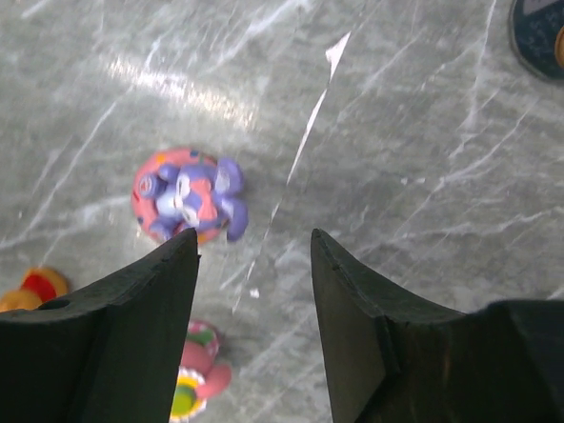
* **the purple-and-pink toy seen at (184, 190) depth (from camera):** 19.6 centimeters
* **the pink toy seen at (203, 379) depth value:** 20.2 centimeters
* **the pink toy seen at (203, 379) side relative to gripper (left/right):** left
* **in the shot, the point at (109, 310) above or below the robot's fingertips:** below
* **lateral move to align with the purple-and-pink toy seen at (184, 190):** 3.8 centimeters to the left
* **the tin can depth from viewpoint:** 19.8 centimeters
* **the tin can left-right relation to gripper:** right
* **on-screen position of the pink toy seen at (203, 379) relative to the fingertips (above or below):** below
